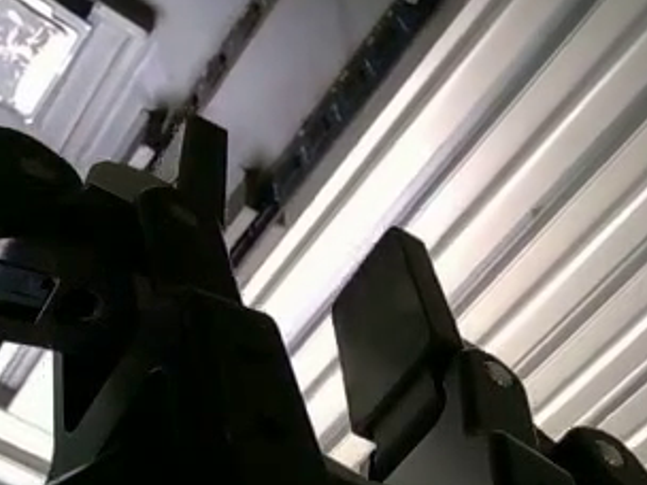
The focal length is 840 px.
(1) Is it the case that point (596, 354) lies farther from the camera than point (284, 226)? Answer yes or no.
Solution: yes
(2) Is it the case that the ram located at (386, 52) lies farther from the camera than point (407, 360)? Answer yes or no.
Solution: yes
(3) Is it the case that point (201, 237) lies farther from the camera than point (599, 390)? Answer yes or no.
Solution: no
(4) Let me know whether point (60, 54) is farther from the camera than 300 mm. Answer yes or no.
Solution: no
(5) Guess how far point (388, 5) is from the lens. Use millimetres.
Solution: 246 mm.
